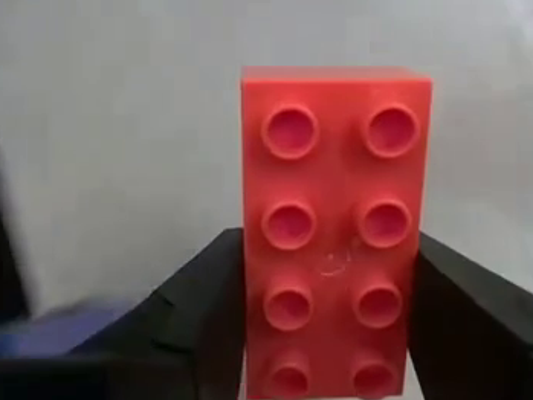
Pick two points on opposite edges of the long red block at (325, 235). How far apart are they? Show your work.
Physical size ≈ 3.0 cm
Endpoints: (245, 235), (417, 235)
Size in the image = 417 - 245 = 172 px
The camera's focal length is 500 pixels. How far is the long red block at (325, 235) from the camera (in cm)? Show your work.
Depth = focal length · physical size / size in the image = 500 · 3.0 / 172 = 8.7 cm
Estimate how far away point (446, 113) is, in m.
0.227
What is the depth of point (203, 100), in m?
0.287
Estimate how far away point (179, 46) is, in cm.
29.1
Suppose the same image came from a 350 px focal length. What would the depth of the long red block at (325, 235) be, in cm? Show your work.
Depth = focal length · physical size / size in the image = 350 · 3.0 / 172 = 6.1 cm
